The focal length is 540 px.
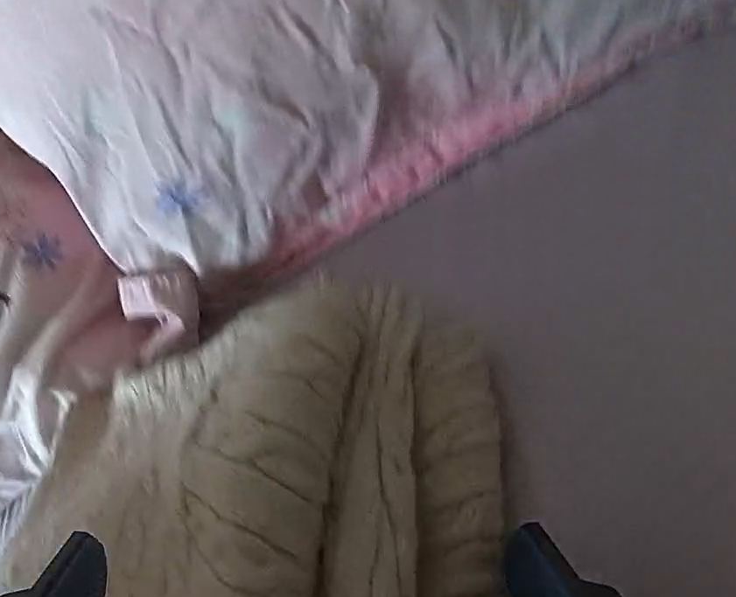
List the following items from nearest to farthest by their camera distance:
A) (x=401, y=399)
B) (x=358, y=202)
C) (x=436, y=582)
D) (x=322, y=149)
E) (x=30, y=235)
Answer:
(x=436, y=582) < (x=401, y=399) < (x=322, y=149) < (x=358, y=202) < (x=30, y=235)

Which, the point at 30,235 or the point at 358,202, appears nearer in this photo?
the point at 358,202

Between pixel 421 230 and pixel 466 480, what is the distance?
117 millimetres

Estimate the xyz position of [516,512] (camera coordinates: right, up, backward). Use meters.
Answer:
(0.040, -0.054, -0.129)

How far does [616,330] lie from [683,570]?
0.07 meters

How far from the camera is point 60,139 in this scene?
0.670 ft

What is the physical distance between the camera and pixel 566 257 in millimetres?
167

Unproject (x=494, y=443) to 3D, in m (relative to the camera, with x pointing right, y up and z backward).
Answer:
(0.034, -0.038, -0.138)

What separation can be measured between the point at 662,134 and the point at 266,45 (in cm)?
14.2

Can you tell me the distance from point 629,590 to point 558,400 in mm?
56

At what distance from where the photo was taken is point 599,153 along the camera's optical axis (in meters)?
0.18

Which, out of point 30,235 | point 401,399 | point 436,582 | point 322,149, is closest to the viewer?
point 436,582

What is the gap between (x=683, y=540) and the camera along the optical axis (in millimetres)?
98

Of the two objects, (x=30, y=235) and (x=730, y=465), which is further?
(x=30, y=235)

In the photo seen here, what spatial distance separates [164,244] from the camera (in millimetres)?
249

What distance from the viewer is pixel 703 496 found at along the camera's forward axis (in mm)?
100

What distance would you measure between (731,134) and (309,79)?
149 mm

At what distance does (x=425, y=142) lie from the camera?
0.725 feet

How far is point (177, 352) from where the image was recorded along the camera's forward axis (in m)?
0.28

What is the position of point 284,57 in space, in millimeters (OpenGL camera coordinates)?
(-27, 87, -178)

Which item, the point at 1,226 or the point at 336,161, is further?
the point at 1,226

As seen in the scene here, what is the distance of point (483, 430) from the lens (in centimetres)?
14.0

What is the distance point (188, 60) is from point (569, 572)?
194 millimetres
